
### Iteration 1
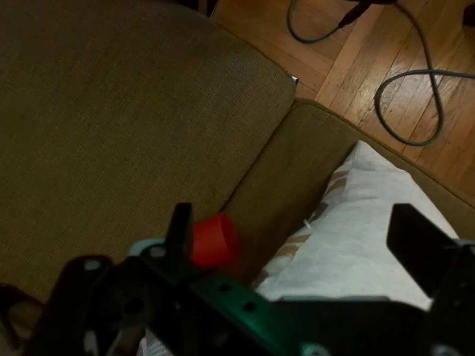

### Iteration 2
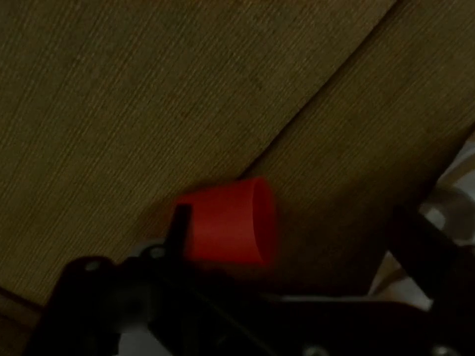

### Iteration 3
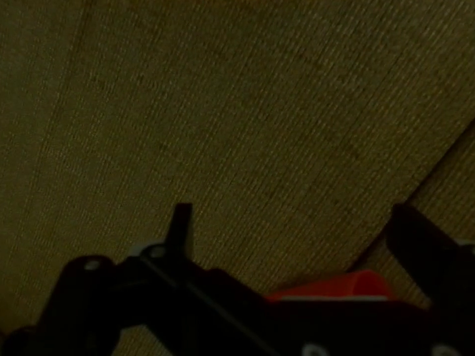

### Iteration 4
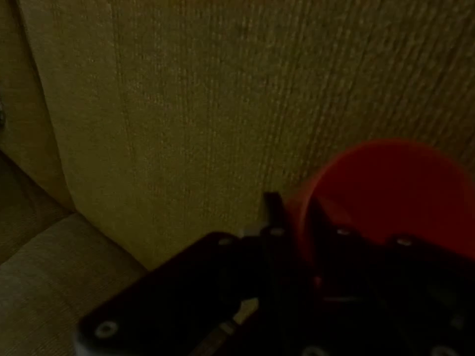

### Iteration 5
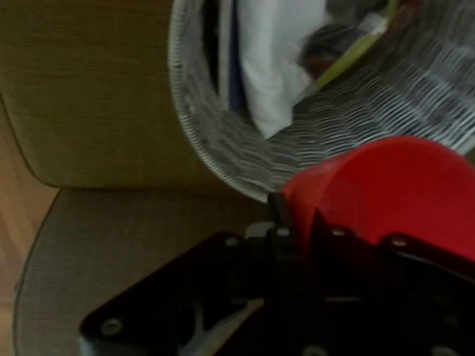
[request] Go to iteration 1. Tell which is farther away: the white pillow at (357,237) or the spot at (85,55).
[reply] The spot at (85,55).
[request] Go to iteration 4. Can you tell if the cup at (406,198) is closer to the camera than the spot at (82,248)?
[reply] Yes.
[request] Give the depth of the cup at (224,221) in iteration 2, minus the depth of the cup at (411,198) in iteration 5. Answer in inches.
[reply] 4.2 in.
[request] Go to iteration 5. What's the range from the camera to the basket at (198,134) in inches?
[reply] 12.3 in.
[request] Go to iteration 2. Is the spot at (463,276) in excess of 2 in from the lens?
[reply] Yes.
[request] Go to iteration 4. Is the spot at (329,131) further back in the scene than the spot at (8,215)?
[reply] No.
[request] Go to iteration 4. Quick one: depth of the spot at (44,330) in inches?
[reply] 16.8 in.
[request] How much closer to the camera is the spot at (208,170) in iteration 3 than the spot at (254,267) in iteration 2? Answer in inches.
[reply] 3.6 in.
